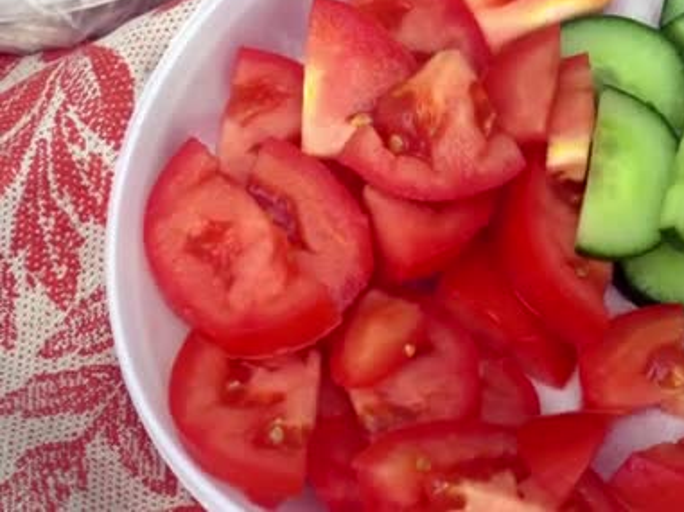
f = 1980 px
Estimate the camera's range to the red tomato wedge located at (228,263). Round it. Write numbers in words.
twenty inches
